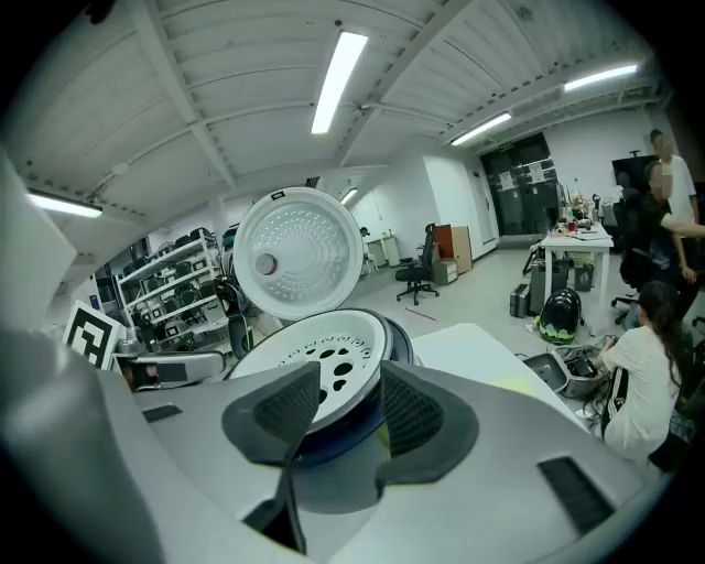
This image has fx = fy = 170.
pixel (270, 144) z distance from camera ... 1968mm.
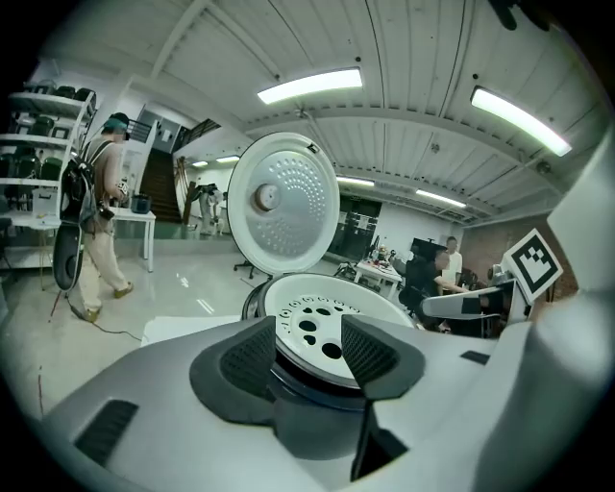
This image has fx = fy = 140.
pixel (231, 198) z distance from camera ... 172mm.
